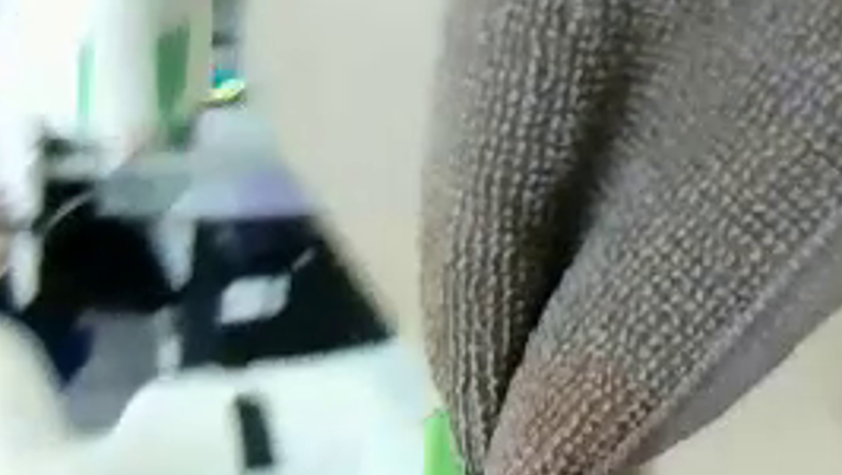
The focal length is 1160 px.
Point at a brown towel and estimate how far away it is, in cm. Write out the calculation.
Position in the image: (704, 115)
Endpoints: (450, 24), (781, 356)
Apparent size = √((781 − 450)² + (356 − 24)²) = 469 px
True size ≈ 4.7 cm
Distance = focal length × true size / apparent size = 1160 × 4.7 / 469 = 11.6 cm
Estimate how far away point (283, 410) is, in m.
0.713
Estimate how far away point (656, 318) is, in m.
0.110
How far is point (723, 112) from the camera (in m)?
0.108
